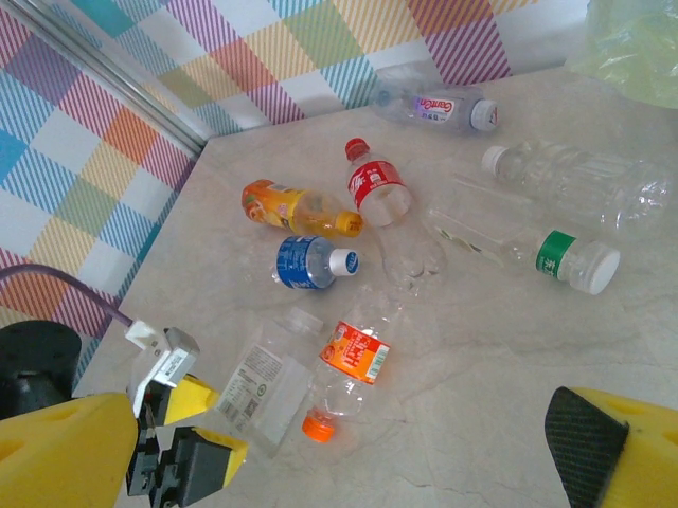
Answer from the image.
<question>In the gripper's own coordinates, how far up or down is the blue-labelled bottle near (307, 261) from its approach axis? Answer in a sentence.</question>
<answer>The up/down move of the end effector in its own frame that lines it up with the blue-labelled bottle near (307, 261) is 0.140 metres down.</answer>
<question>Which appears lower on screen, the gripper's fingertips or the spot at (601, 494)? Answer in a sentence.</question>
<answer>In the image, the spot at (601, 494) appears lower than the gripper's fingertips.</answer>
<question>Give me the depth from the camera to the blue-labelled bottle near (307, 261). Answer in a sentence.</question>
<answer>The range from the camera to the blue-labelled bottle near (307, 261) is 0.466 metres.</answer>
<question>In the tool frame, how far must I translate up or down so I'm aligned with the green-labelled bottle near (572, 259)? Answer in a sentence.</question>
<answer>In the gripper frame, the vertical correction needed to align with the green-labelled bottle near (572, 259) is 0.073 metres down.</answer>
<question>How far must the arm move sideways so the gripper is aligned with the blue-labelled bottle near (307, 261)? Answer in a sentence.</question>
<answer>For the fingers to line up with the blue-labelled bottle near (307, 261), the hand should shift 0.033 metres left.</answer>
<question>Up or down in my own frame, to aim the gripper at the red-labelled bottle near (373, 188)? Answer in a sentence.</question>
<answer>In the gripper's own frame, the vertical direction toward the red-labelled bottle near (373, 188) is down.</answer>
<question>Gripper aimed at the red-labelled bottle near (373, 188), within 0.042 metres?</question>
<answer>no</answer>
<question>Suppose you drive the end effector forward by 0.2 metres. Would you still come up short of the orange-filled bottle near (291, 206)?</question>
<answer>yes</answer>
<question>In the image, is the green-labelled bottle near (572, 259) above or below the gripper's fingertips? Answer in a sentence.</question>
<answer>The green-labelled bottle near (572, 259) appears above the gripper's fingertips in the image.</answer>
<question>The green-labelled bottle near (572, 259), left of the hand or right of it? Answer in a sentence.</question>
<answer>To grasp the green-labelled bottle near (572, 259), the jaws have to slide right.</answer>
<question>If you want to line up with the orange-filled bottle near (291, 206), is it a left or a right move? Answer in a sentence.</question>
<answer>The orange-filled bottle near (291, 206) lies to the gripper's left.</answer>
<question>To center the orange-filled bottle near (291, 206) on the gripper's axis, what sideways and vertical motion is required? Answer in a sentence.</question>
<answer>The alignment correction needed for the orange-filled bottle near (291, 206) in the gripper's frame is 0.057 metres left and 0.104 metres down.</answer>
